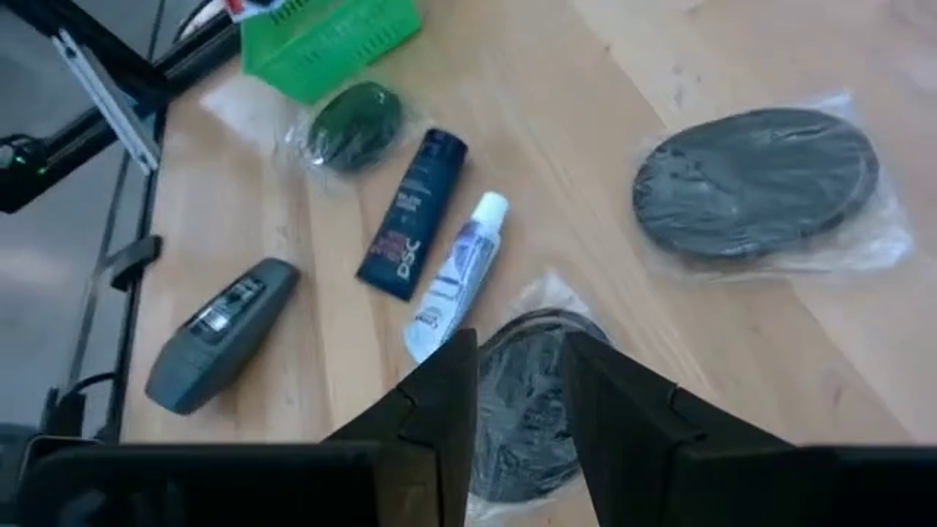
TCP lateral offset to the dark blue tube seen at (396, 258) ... 6 cm to the left
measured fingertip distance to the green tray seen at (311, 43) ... 36 cm
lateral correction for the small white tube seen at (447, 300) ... left
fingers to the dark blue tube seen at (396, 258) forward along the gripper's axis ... 17 cm
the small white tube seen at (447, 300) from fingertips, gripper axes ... 2 cm to the left, 5 cm down and 13 cm forward
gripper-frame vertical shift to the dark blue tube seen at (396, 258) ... 4 cm down
